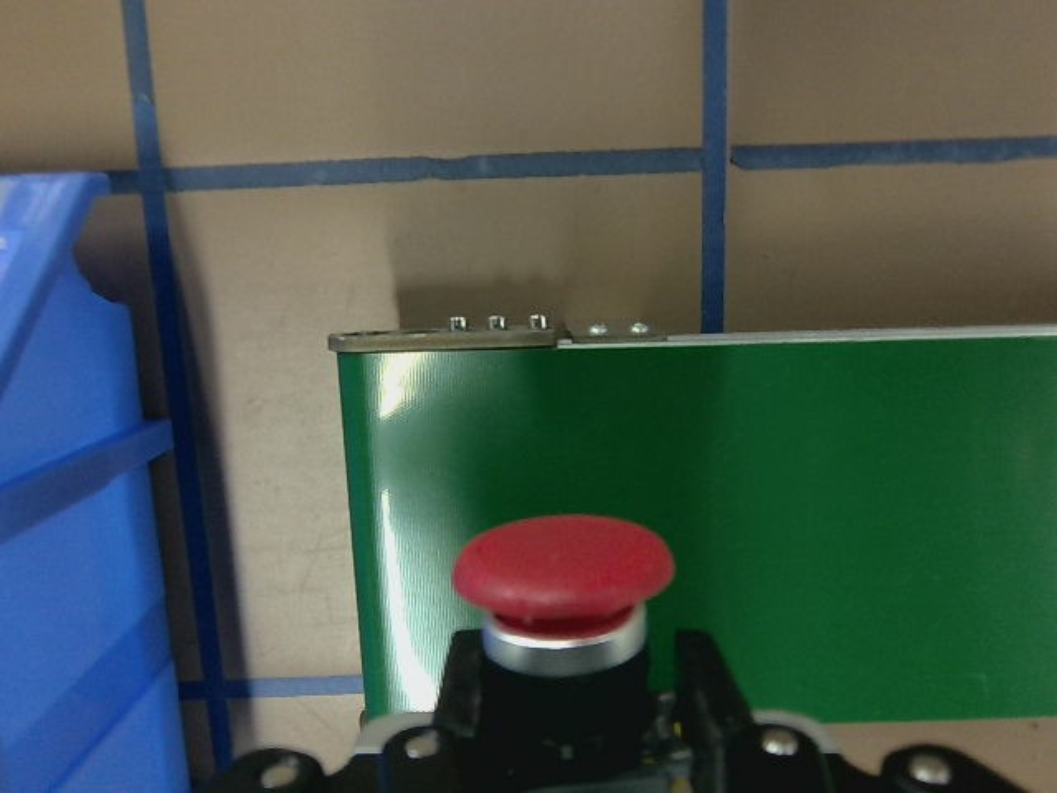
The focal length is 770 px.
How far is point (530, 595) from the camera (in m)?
0.14
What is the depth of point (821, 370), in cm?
27.2
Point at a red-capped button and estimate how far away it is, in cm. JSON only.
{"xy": [555, 574], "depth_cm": 14.3}
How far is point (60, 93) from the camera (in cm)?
32.0
